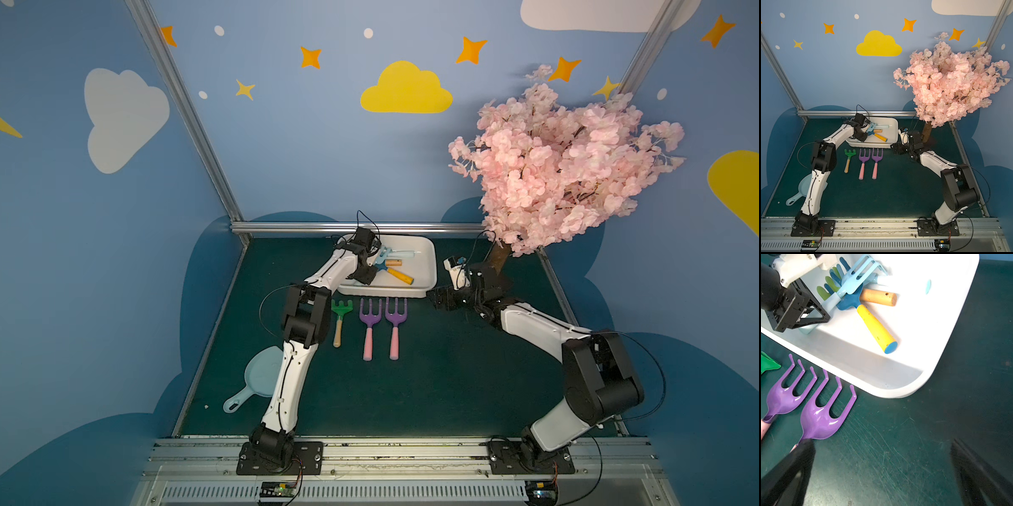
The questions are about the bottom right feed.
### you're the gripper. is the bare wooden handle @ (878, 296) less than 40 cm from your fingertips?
Yep

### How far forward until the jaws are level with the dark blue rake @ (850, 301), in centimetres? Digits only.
26.1

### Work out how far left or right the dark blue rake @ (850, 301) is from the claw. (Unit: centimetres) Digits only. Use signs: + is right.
-5.9

